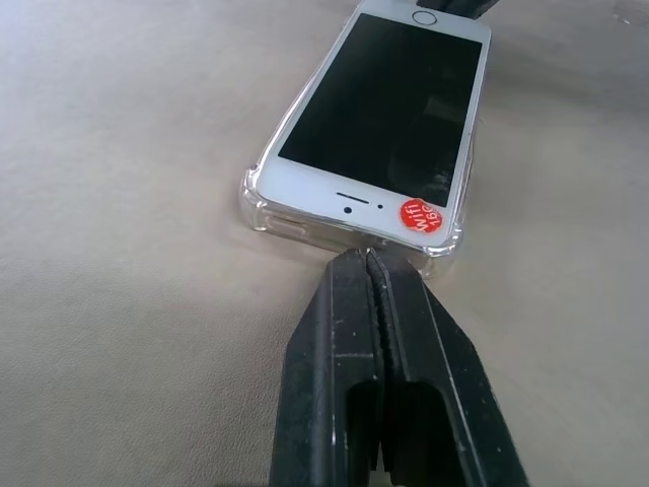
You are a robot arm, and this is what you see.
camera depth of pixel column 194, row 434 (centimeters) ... 8.0
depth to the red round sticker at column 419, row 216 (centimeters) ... 10.6
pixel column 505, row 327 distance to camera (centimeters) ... 10.1
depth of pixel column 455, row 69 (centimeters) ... 14.2
